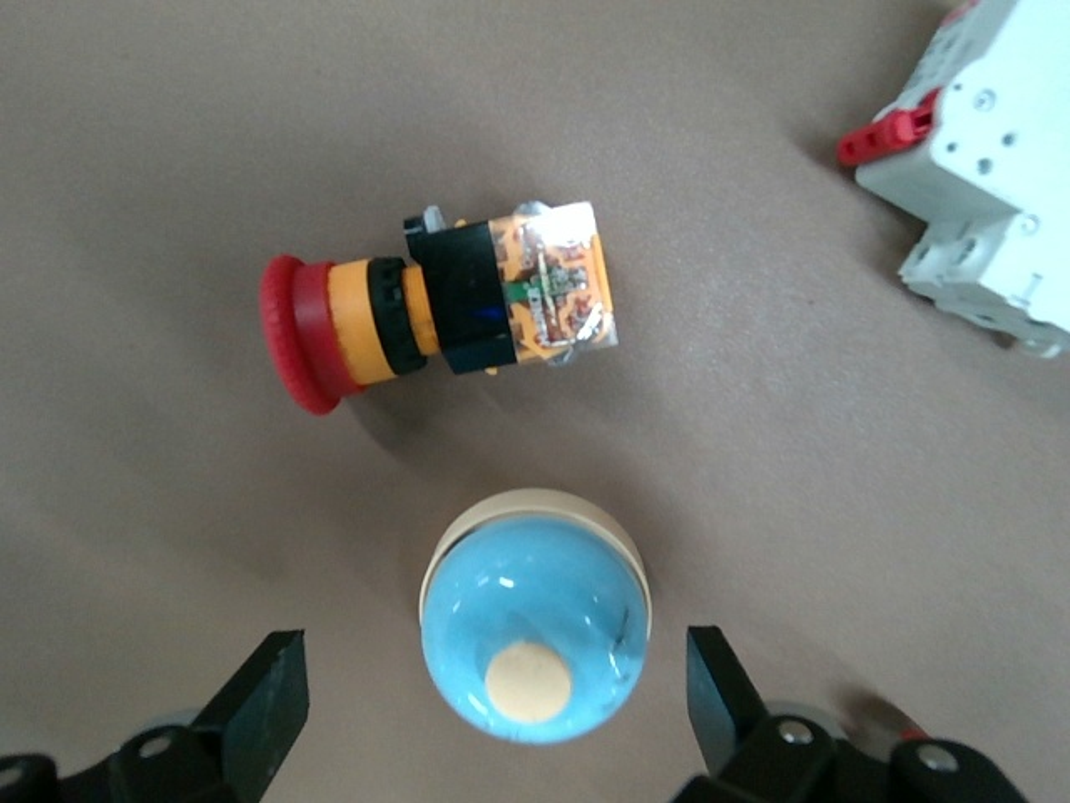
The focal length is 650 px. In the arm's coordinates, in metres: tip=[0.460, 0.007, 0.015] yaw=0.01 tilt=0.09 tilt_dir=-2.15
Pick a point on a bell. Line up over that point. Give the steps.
Bell: pixel (532, 623)
Going straight down, the gripper lands at: (496, 639)
Gap right in the image ≈ 0.010 m
Gap up in the image ≈ 0.012 m
Image right, in the arm's axes = (cos(yaw), sin(yaw)) = (cos(0.01), sin(0.01)) = (1.000, 0.010)
Image up, in the arm's axes = (-sin(yaw), cos(yaw)) = (-0.010, 1.000)
Move = gap right × image right + gap up × image up = 0.010 × (1.000, 0.010) + 0.012 × (-0.010, 1.000) = (0.010, 0.012) m
Goal = tip + move = (0.460, 0.007) + (0.010, 0.012) = (0.470, 0.019) m
Length of the move = √(0.010² + 0.012²) = 0.016 m
Lined up to begin with (within 0.02 m)? 0.016 < 0.02, so yes
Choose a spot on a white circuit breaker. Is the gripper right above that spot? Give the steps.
White circuit breaker: pixel (985, 201)
Going straight down, the gripper lands at: (496, 639)
Gap right in the image ≈ 0.104 m
Gap up in the image ≈ 0.105 m
Image right, in the arm's axes = (cos(yaw), sin(yaw)) = (cos(0.01), sin(0.01)) = (1.000, 0.010)
Image up, in the arm's axes = (-sin(yaw), cos(yaw)) = (-0.010, 1.000)
Move = gap right × image right + gap up × image up = 0.104 × (1.000, 0.010) + 0.105 × (-0.010, 1.000) = (0.103, 0.106) m
Goal = tip + move = (0.460, 0.007) + (0.103, 0.106) = (0.563, 0.113) m
Length of the move = √(0.103² + 0.106²) = 0.148 m
Lined up (within 0.02 m)? 0.148 ≥ 0.02, so no
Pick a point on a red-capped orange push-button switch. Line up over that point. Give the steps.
Red-capped orange push-button switch: pixel (443, 306)
Going straight down, the gripper lands at: (496, 639)
Gap right in the image ≈ -0.009 m
Gap up in the image ≈ 0.084 m
Image right, in the arm's axes = (cos(yaw), sin(yaw)) = (cos(0.01), sin(0.01)) = (1.000, 0.010)
Image up, in the arm's axes = (-sin(yaw), cos(yaw)) = (-0.010, 1.000)
Move = gap right × image right + gap up × image up = -0.009 × (1.000, 0.010) + 0.084 × (-0.010, 1.000) = (-0.010, 0.084) m
Goal = tip + move = (0.460, 0.007) + (-0.010, 0.084) = (0.450, 0.091) m
Length of the move = √((-0.010)² + 0.084²) = 0.085 m
Lined up to begin with (within 0.02 m)? 0.085 ≥ 0.02, so no
